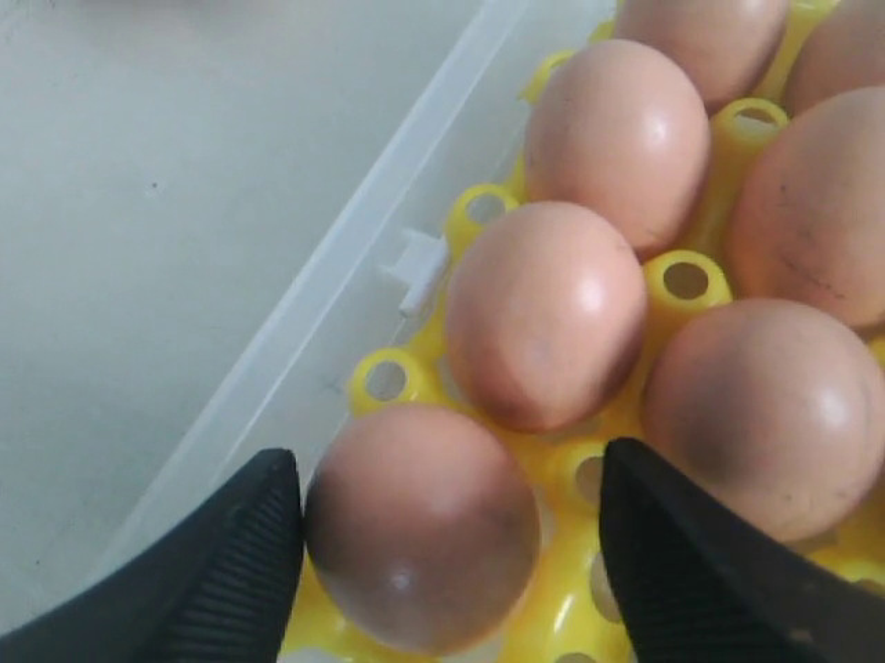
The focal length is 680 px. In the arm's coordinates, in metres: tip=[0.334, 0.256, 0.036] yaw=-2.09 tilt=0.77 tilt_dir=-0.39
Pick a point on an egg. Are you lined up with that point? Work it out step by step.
Egg: pixel (422, 524)
Spot straight below the gripper: (449, 495)
Gap right in the image ≈ -0.003 m
Gap up in the image ≈ -0.005 m
Image right, in the arm's axes = (cos(yaw), sin(yaw)) = (cos(-2.09), sin(-2.09)) = (-0.496, -0.868)
Image up, in the arm's axes = (-sin(yaw), cos(yaw)) = (0.868, -0.496)
Move = gap right × image right + gap up × image up = -0.003 × (-0.496, -0.868) + (-0.005) × (0.868, -0.496) = (-0.003, 0.005) m
New position = tip + move = (0.334, 0.256) + (-0.003, 0.005) = (0.331, 0.261) m
Length of the move = √((-0.003)² + 0.005²) = 0.006 m
Lined up (within 0.02 m)? 0.006 < 0.02, so yes
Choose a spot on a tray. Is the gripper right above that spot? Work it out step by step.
Tray: pixel (380, 380)
Spot straight below the gripper: (449, 495)
Gap right in the image ≈ -0.018 m
Gap up in the image ≈ 0.030 m
Image right, in the arm's axes = (cos(yaw), sin(yaw)) = (cos(-2.09), sin(-2.09)) = (-0.496, -0.868)
Image up, in the arm's axes = (-sin(yaw), cos(yaw)) = (0.868, -0.496)
Move = gap right × image right + gap up × image up = -0.018 × (-0.496, -0.868) + 0.030 × (0.868, -0.496) = (0.035, 0.001) m
New position = tip + move = (0.334, 0.256) + (0.035, 0.001) = (0.369, 0.257) m
Length of the move = √(0.035² + 0.001²) = 0.035 m
Lined up (within 0.02 m)? 0.035 ≥ 0.02, so no
